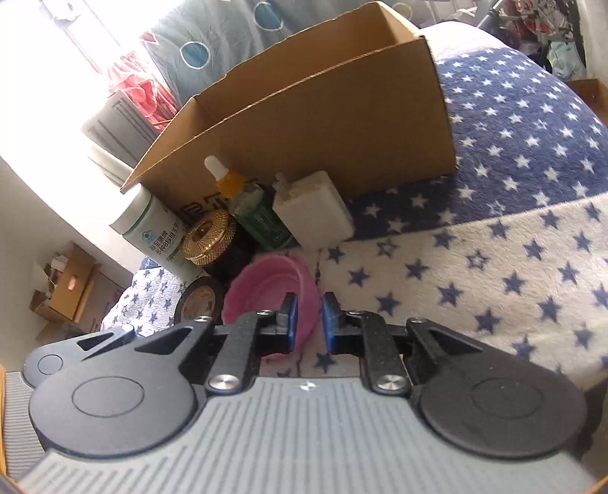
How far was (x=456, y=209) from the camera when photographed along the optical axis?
19.4cm

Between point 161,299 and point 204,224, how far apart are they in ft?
0.41

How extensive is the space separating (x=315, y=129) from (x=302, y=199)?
2.04 inches

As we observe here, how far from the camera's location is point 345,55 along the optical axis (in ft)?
1.09

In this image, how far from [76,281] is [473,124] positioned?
4.372 feet

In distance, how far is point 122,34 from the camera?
1.55 meters

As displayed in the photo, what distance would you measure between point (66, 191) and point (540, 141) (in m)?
1.34

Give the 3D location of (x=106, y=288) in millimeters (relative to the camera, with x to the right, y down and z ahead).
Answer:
(-935, 265, 1070)

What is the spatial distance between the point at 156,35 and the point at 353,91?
6.956ft

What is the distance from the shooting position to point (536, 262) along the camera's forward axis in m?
0.14

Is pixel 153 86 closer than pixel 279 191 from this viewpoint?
No

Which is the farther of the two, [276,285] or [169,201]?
[169,201]

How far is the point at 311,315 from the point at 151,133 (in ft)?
5.33

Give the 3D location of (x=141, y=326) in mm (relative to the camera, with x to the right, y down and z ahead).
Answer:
(-206, 118, 295)

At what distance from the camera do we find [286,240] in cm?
25.6

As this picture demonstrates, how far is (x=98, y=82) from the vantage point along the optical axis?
1.63 metres

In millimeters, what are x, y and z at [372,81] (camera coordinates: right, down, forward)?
(42, -96, 160)

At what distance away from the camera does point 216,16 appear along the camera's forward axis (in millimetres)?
1381

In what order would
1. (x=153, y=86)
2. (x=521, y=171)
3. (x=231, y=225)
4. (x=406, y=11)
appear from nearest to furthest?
(x=521, y=171) < (x=231, y=225) < (x=406, y=11) < (x=153, y=86)

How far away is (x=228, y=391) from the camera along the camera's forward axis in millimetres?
54

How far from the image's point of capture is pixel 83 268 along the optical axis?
92.8 centimetres

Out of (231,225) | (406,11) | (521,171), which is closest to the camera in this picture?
(521,171)
